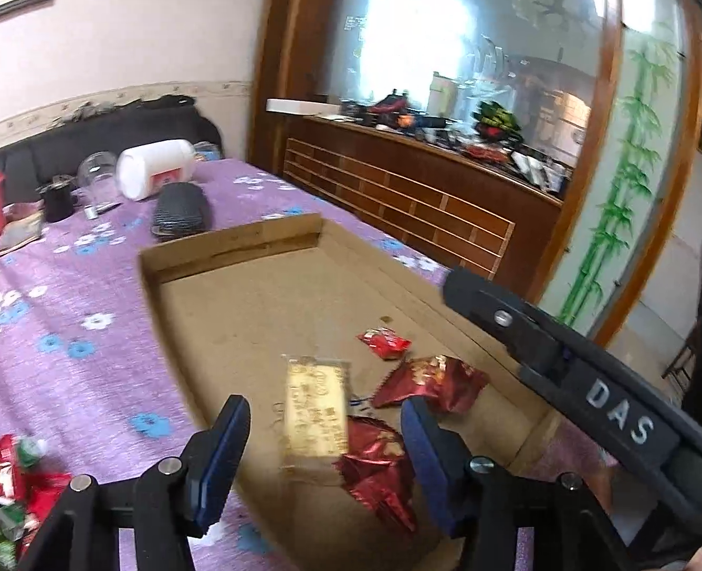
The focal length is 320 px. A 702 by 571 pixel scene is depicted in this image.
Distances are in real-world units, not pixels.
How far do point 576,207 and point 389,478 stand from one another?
830mm

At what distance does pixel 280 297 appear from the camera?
0.277m

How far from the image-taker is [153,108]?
3.776ft

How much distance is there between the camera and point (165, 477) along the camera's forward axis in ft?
0.196

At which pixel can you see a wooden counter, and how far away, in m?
[407,194], 0.952 m

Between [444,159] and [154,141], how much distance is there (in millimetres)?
1218

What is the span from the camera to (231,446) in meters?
0.083

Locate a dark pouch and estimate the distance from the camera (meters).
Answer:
(181, 210), 0.328 meters

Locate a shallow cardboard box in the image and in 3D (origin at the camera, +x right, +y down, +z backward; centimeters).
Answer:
[233,241], at (-11.2, -4.4, -29.7)

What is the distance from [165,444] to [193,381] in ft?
0.162

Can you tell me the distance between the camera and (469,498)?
0.063 meters

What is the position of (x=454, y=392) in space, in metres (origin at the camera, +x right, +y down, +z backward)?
(0.063, 0.062, -0.179)

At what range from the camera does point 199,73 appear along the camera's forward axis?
4.337ft

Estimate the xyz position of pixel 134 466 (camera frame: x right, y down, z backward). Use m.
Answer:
(-0.117, 0.096, -0.125)

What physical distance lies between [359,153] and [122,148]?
102.7 cm

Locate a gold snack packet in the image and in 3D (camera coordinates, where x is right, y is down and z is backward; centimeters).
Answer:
[317, 409], at (-1.9, 7.1, -17.4)

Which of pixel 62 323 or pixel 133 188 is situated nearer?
pixel 62 323

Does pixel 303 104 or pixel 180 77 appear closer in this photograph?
pixel 303 104

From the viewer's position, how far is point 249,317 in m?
0.247

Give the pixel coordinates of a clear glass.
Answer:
(97, 178)

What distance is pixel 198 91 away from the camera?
1368 millimetres

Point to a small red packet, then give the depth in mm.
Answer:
[383, 341], 239 mm

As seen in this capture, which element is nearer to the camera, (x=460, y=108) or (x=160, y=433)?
(x=160, y=433)
